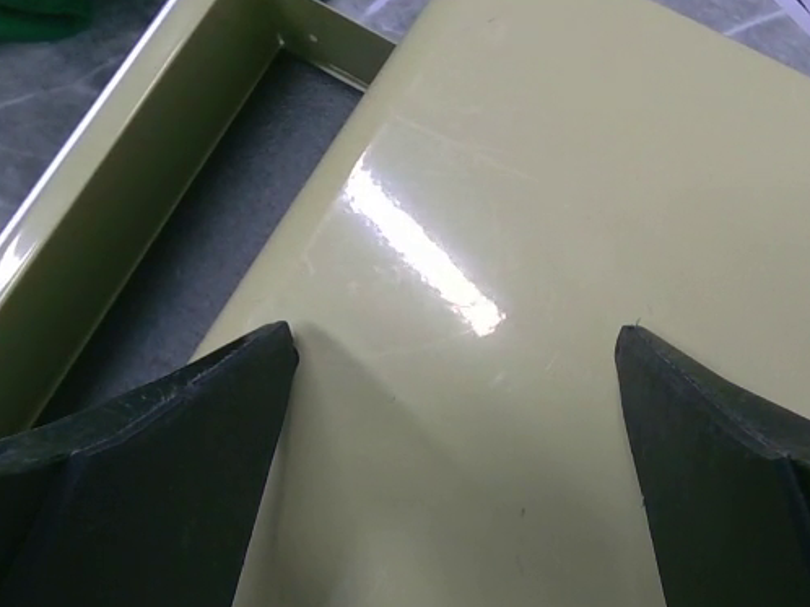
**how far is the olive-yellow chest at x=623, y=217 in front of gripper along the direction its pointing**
Still 0.03 m.

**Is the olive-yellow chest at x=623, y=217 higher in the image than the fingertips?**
Yes.

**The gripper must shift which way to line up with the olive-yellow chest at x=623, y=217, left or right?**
Right, that's it.

